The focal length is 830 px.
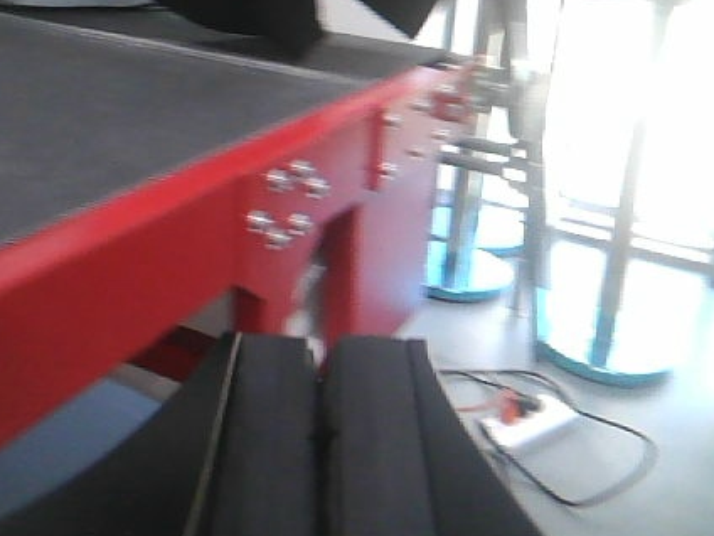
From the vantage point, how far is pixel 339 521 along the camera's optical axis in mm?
85

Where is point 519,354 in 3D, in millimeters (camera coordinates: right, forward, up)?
(367, 1940, -194)

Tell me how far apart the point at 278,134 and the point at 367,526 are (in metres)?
0.672

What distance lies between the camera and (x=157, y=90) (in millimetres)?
872

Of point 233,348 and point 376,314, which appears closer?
point 233,348

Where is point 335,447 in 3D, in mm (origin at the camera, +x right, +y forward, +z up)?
(-2, 96, -20)

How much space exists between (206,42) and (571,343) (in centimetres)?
118.5

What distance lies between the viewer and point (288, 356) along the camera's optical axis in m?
0.116

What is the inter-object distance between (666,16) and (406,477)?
1737 millimetres

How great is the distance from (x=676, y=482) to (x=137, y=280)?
1.324 metres

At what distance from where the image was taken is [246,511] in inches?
3.43

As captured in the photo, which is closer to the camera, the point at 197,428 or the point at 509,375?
the point at 197,428

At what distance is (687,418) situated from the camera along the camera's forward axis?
177.4cm

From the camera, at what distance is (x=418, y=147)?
38.94 inches

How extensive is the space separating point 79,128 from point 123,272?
25.3 cm

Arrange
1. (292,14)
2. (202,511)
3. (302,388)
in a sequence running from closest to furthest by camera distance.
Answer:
(202,511) < (302,388) < (292,14)

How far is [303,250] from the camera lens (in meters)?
0.745

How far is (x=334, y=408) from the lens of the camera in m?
0.103

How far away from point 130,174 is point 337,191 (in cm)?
24.3

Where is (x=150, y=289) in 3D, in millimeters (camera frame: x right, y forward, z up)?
(-136, 547, -14)

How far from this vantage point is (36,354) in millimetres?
411

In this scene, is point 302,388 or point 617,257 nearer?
point 302,388

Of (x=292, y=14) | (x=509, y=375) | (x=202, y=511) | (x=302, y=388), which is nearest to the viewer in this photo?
(x=202, y=511)
